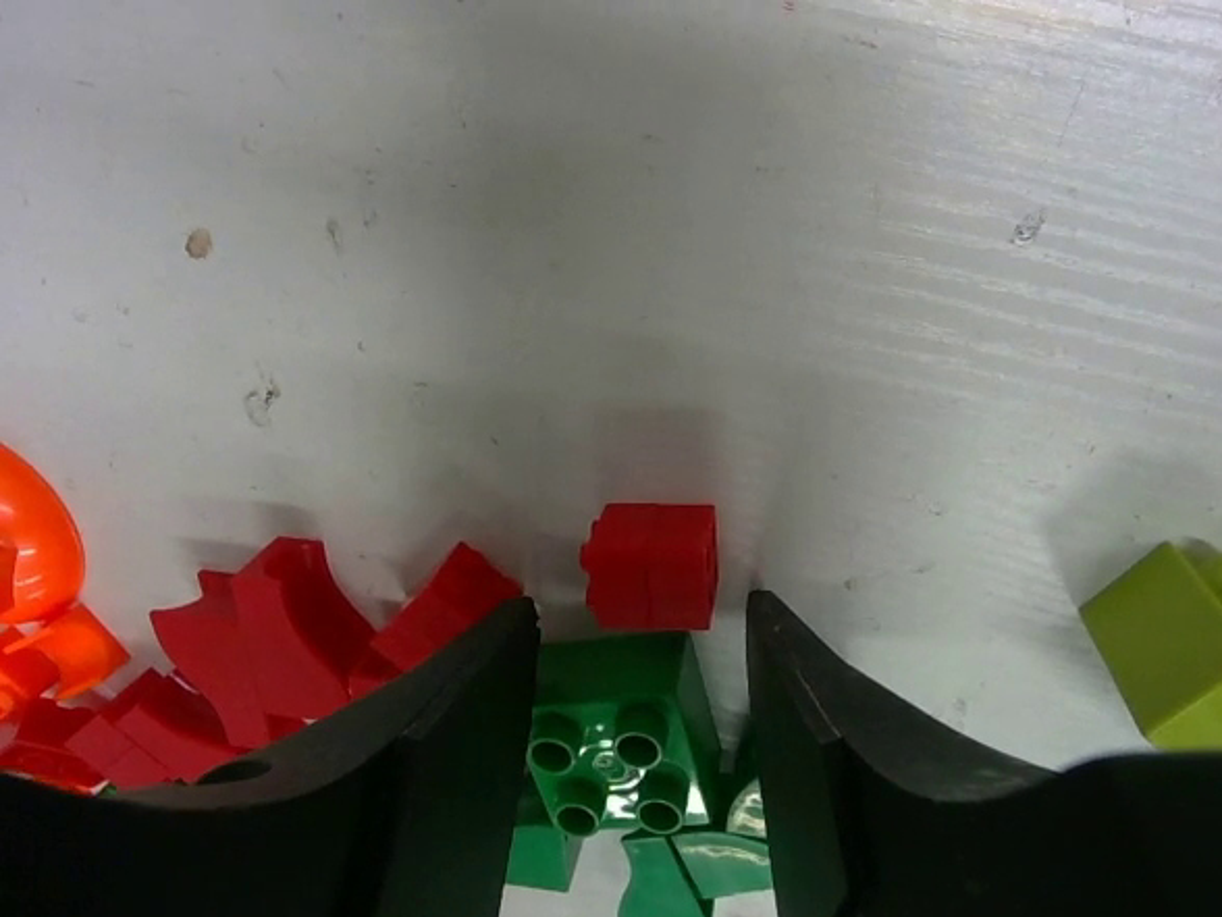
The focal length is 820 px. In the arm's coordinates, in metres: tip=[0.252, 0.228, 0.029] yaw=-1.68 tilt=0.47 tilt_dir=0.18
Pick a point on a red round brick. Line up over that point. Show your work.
Red round brick: at (651, 566)
Where the gripper would land: (640, 611)
Gap right in the image: about 0.004 m
Gap up in the image: about 0.016 m
Image right, in the arm's axes = (cos(yaw), sin(yaw)) = (cos(-1.68), sin(-1.68)) = (-0.109, -0.994)
Image up, in the arm's axes = (-sin(yaw), cos(yaw)) = (0.994, -0.109)
Move = gap right * image right + gap up * image up = 0.004 * (-0.109, -0.994) + 0.016 * (0.994, -0.109) = (0.015, -0.006) m
Goal = tip + move = (0.252, 0.228) + (0.015, -0.006) = (0.267, 0.222) m
Distance to move = sqrt(0.015^2 + (-0.006)^2) = 0.016 m
Lined up before the move (within 0.02 m)? 0.016 < 0.02, so yes
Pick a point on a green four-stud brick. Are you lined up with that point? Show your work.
Green four-stud brick: at (614, 739)
Where the gripper would land: (640, 611)
Gap right in the image: about -0.001 m
Gap up in the image: about -0.014 m
Image right, in the arm's axes = (cos(yaw), sin(yaw)) = (cos(-1.68), sin(-1.68)) = (-0.109, -0.994)
Image up, in the arm's axes = (-sin(yaw), cos(yaw)) = (0.994, -0.109)
Move = gap right * image right + gap up * image up = -0.001 * (-0.109, -0.994) + (-0.014) * (0.994, -0.109) = (-0.014, 0.003) m
Goal = tip + move = (0.252, 0.228) + (-0.014, 0.003) = (0.238, 0.231) m
Distance to move = sqrt((-0.014)^2 + 0.003^2) = 0.014 m
Lined up (within 0.02 m)? 0.014 < 0.02, so yes
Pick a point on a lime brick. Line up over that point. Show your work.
Lime brick: at (1206, 645)
Where the gripper would land: (640, 611)
Gap right in the image: about 0.085 m
Gap up in the image: about 0.011 m (as if seen from straight overhead; perspective puts the point's pixel below the landing spot)
Image right, in the arm's axes = (cos(yaw), sin(yaw)) = (cos(-1.68), sin(-1.68)) = (-0.109, -0.994)
Image up, in the arm's axes = (-sin(yaw), cos(yaw)) = (0.994, -0.109)
Move = gap right * image right + gap up * image up = 0.085 * (-0.109, -0.994) + 0.011 * (0.994, -0.109) = (0.002, -0.086) m
Goal = tip + move = (0.252, 0.228) + (0.002, -0.086) = (0.254, 0.142) m
Distance to move = sqrt(0.002^2 + (-0.086)^2) = 0.086 m
Lined up before the move (within 0.02 m)? 0.086 >= 0.02, so no
